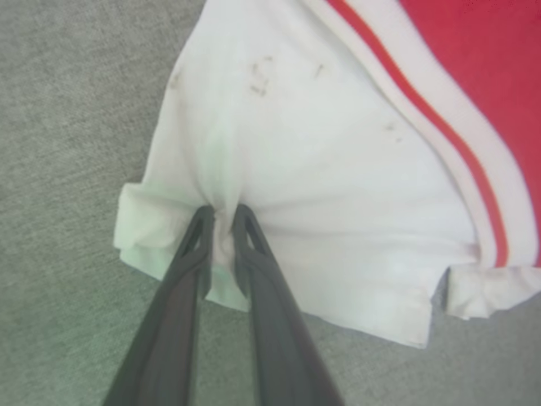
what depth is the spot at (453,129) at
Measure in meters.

approx. 0.113 meters

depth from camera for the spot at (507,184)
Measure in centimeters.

approx. 12.0 centimeters

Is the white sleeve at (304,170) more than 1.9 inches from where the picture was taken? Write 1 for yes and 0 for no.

1

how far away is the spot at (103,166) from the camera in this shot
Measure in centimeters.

approx. 8.4 centimeters

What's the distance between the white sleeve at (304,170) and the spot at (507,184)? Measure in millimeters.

approx. 86 millimeters

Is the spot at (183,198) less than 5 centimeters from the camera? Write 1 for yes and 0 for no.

0

